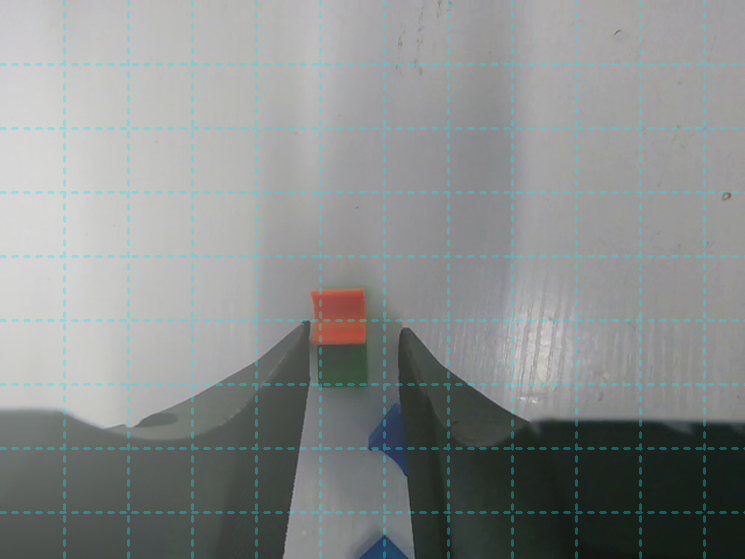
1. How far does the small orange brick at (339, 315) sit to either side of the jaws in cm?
Relative to the jaws, the side-to-side position of the small orange brick at (339, 315) is 0.4 centimeters to the left.
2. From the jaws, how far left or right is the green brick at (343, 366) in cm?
In the left-right direction, the green brick at (343, 366) is displaced from the claw by 0.3 centimeters to the left.
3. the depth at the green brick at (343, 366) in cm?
From the lens, the green brick at (343, 366) is about 14.7 centimeters away.
